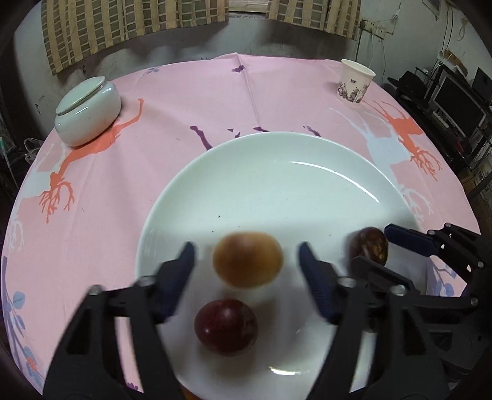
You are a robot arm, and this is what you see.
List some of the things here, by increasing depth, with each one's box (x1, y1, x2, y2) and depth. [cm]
1. orange-brown oval fruit: [213, 232, 283, 288]; 10.9 cm
2. white plate: [136, 132, 418, 400]; 18.0 cm
3. white paper cup: [337, 59, 376, 103]; 25.4 cm

